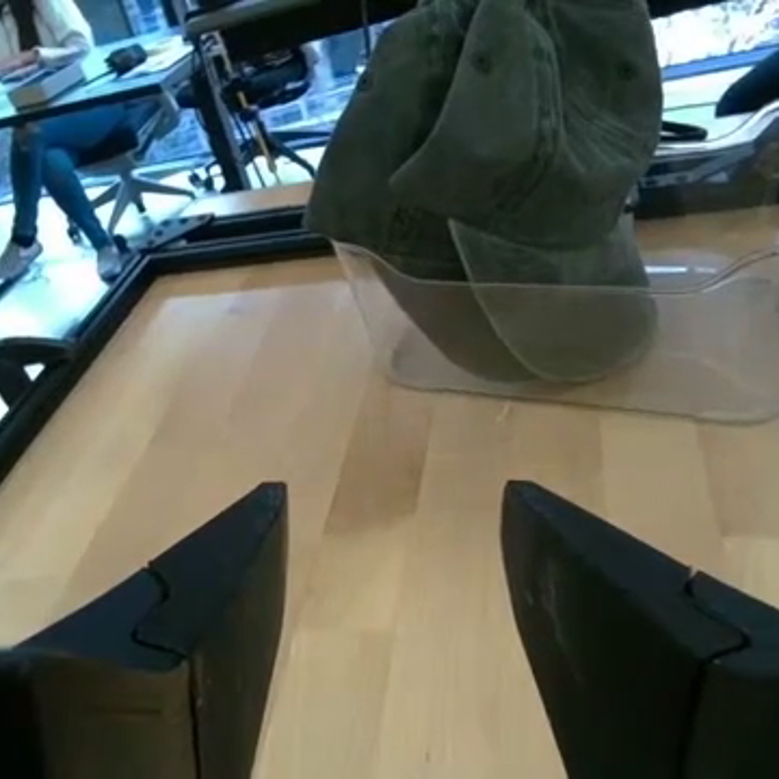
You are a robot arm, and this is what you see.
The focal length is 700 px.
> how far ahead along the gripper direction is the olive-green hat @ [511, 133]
24 cm
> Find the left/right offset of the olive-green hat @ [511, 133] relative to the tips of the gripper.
7 cm right
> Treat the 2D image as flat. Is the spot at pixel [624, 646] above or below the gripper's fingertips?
below
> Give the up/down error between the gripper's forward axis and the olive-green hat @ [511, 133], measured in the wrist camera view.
6 cm up
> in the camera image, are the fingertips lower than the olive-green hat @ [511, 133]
yes
